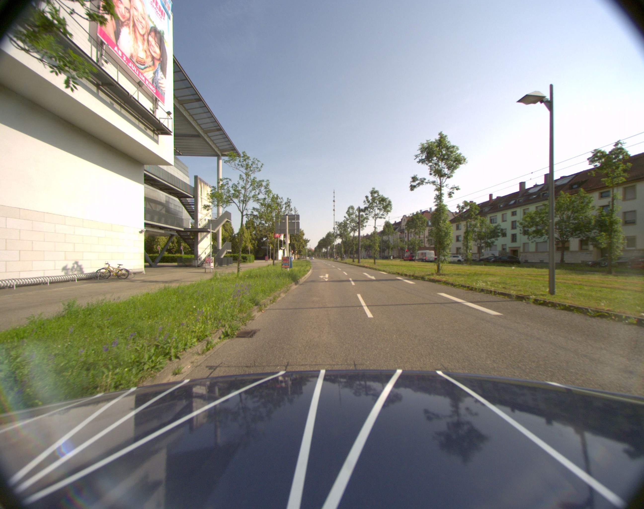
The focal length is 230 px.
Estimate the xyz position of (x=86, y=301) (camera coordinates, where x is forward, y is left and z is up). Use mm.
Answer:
(7737, 8098, -1518)

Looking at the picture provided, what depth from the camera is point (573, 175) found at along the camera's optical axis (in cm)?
3755

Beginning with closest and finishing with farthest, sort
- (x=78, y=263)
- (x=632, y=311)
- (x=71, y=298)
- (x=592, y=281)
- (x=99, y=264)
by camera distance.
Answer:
(x=632, y=311) → (x=71, y=298) → (x=592, y=281) → (x=78, y=263) → (x=99, y=264)

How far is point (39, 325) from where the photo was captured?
4547 millimetres

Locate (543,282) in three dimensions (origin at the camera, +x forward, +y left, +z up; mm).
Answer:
(10783, -10487, -1214)

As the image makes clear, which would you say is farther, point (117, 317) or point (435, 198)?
point (435, 198)

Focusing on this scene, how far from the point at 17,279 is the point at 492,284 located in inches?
815

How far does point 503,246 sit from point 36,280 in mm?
61407

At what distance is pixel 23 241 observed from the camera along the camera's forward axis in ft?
33.0

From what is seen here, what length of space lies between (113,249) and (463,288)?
20.2 m

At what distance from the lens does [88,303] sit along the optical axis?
7.55 meters

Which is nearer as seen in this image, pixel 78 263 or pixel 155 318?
pixel 155 318

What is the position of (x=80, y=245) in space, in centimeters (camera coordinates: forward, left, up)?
(1257, 1347, 65)

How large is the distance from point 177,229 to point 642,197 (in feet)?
174

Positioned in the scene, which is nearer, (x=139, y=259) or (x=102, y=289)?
(x=102, y=289)

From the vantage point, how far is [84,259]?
12.7 m

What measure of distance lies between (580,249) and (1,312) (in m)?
53.9

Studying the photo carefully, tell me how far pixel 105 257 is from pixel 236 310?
1482 cm

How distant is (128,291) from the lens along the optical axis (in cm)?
1006

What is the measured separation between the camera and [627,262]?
65.8 ft

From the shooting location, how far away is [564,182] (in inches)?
1483

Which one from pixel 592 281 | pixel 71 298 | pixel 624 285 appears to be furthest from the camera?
pixel 592 281

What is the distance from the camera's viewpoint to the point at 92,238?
13.3m
